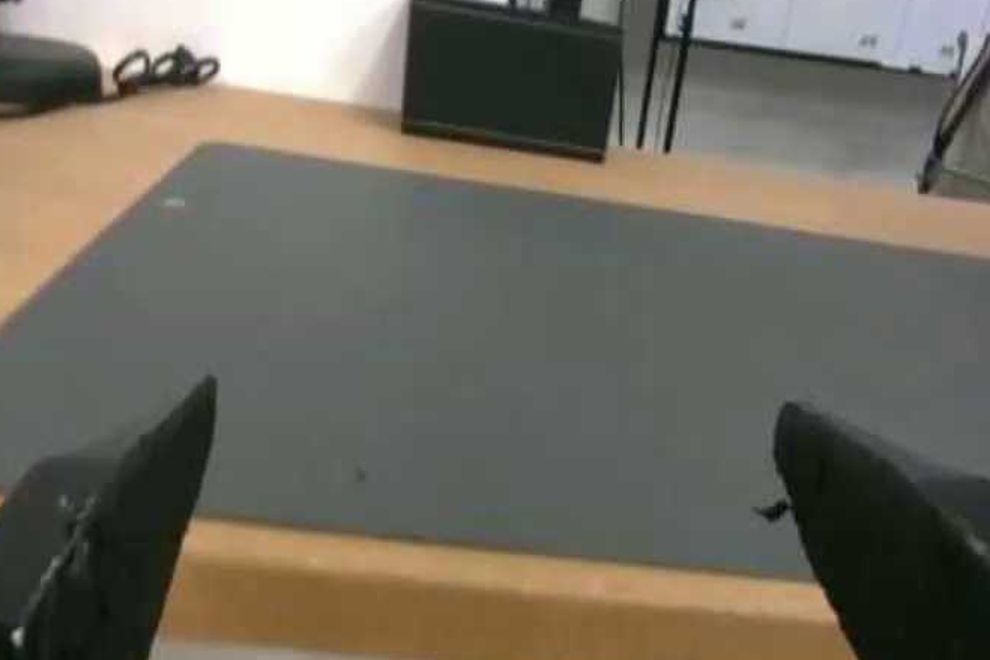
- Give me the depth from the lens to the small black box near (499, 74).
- Seen from the camera, the small black box near (499, 74) lies at a depth of 0.687 metres.
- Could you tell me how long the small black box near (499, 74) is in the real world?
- The estimate for the length of the small black box near (499, 74) is 0.201 metres.
